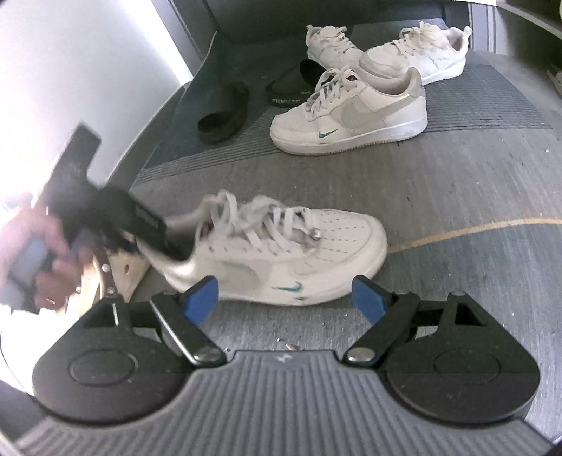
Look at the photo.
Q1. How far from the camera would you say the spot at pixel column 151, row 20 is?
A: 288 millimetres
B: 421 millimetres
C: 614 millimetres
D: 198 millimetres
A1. C

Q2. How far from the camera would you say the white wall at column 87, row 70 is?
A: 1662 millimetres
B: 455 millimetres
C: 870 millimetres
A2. B

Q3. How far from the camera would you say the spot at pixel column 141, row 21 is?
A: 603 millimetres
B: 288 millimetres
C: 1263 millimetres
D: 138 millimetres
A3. A

